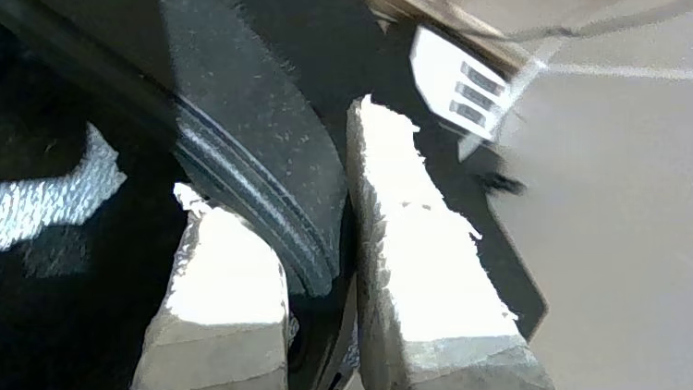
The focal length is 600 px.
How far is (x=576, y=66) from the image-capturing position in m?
0.645

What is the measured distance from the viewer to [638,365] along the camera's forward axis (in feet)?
2.140

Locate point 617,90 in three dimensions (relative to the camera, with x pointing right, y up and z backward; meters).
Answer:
(0.301, 0.120, -0.714)

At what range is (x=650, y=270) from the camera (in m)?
0.661

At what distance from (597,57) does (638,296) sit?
24.9 cm

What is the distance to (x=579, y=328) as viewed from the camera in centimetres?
70.0

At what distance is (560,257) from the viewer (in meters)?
0.729

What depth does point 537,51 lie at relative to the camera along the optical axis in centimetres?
61.6

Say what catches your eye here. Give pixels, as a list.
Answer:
- case (221, 96)

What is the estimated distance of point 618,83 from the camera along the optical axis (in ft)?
2.339

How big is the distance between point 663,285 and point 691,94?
19.7 centimetres

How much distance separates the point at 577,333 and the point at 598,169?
0.598 ft

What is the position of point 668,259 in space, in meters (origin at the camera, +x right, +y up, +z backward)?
(0.317, -0.063, -0.652)

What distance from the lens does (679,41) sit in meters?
0.537
